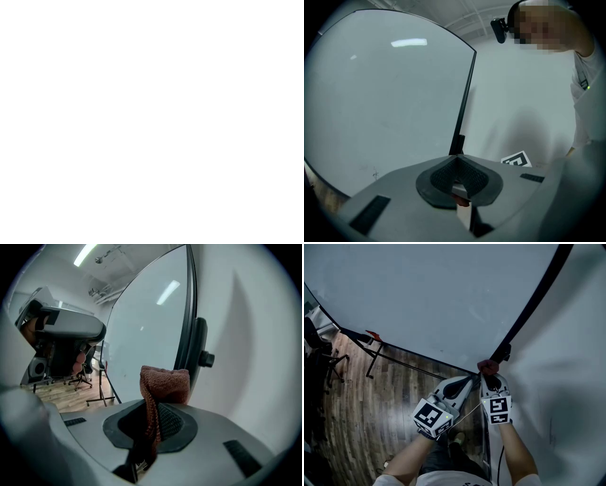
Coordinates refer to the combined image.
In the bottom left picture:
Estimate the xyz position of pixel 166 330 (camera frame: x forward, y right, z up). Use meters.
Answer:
(0.145, 0.032, 0.075)

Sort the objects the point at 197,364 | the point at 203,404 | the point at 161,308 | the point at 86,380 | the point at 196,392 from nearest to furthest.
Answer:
the point at 197,364 → the point at 161,308 → the point at 203,404 → the point at 196,392 → the point at 86,380

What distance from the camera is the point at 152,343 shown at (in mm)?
176

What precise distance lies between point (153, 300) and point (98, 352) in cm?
298.2

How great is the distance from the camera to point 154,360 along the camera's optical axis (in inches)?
6.54

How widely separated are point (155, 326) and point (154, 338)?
3.2 cm

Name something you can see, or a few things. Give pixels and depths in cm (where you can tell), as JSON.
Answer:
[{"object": "cloth", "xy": [162, 386]}, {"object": "knob", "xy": [203, 359], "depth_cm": 8.5}]

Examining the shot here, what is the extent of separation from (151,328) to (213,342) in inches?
19.16

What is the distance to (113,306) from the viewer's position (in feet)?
2.752

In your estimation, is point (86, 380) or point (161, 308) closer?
point (161, 308)

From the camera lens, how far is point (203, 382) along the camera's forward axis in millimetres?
423

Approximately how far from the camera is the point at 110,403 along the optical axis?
1.193 metres

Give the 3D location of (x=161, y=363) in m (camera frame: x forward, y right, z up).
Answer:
(0.152, 0.020, 0.002)

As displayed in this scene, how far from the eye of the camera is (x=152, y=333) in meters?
0.177

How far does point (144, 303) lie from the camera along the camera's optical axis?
22.0cm

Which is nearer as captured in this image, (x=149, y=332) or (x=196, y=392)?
(x=149, y=332)

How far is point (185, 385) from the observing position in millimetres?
98

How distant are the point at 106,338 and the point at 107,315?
2587 mm
